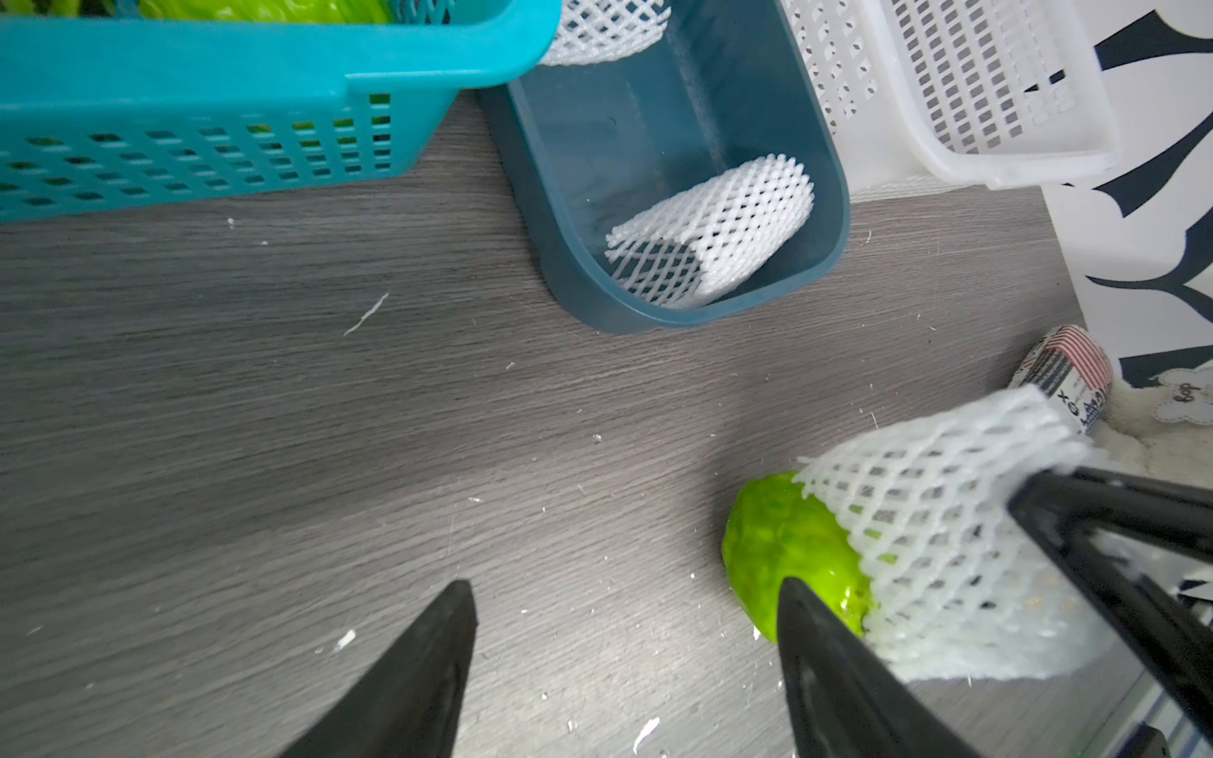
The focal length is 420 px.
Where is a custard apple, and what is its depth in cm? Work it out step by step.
Position in the image: (787, 557)
Edge pixels: (735, 592), (847, 538)
Span in pixels = √((847 − 735)² + (592 − 538)²) = 124 px
Real span ≈ 5.4 cm
Depth = focal length × real span ÷ span in pixels = 420 × 5.4 ÷ 124 = 18.3 cm
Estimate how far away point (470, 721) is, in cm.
16.5
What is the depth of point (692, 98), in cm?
26.4
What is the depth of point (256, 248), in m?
0.164
